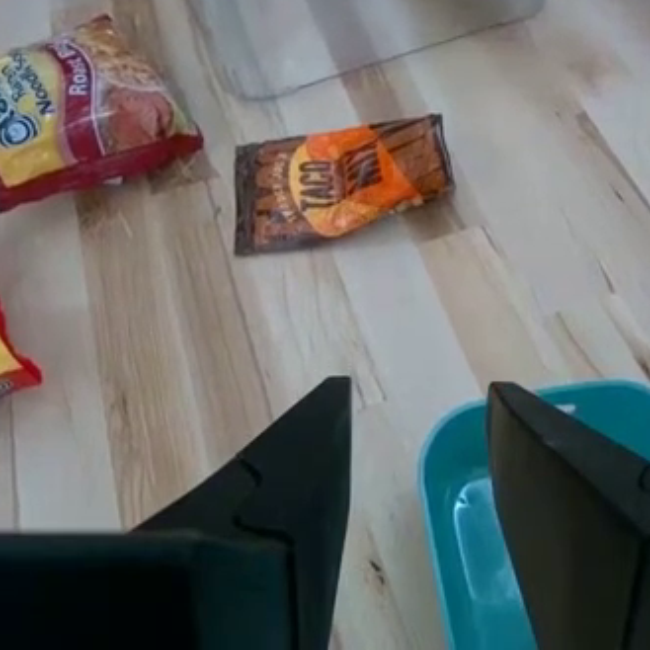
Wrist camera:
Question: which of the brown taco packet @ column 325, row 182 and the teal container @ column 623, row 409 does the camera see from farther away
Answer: The brown taco packet.

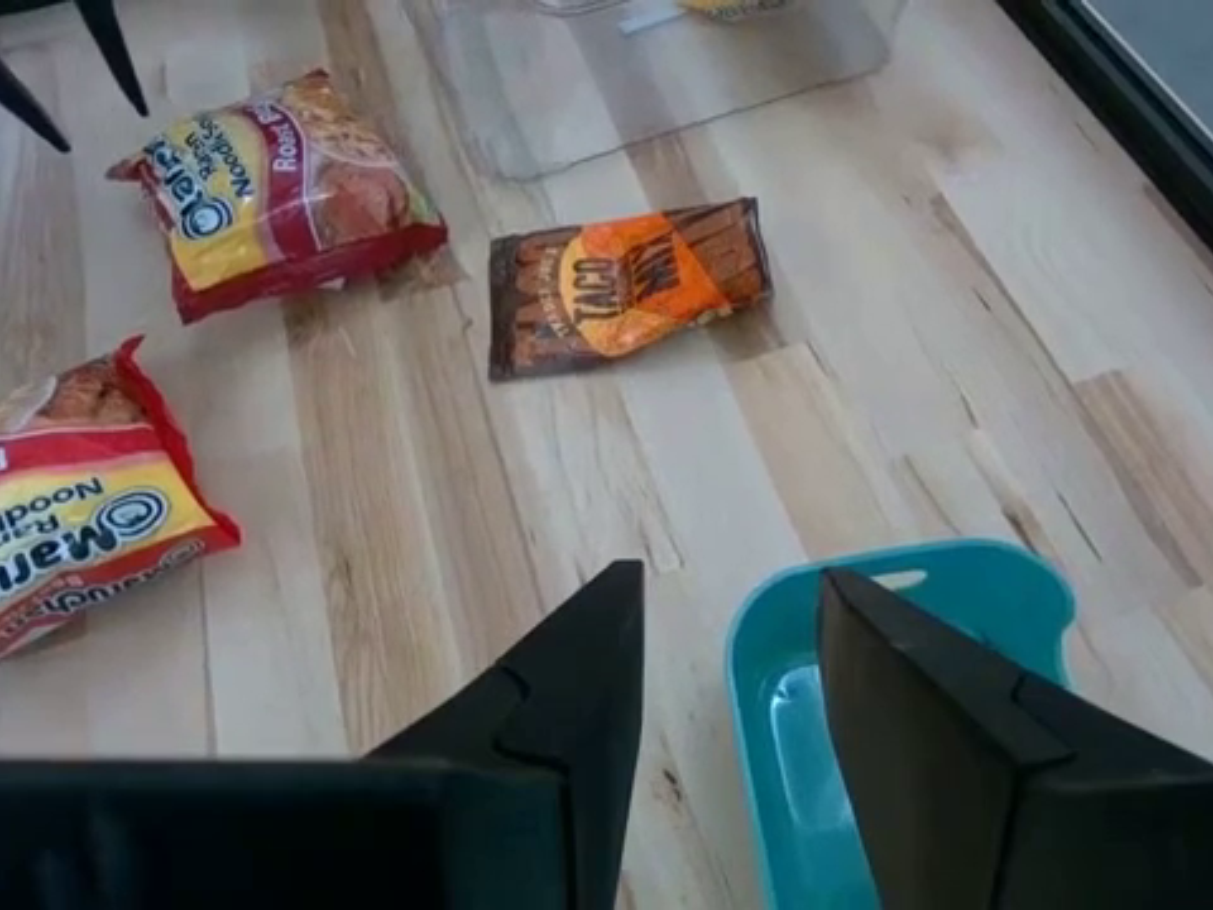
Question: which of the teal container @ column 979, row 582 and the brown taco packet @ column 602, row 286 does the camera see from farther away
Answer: The brown taco packet.

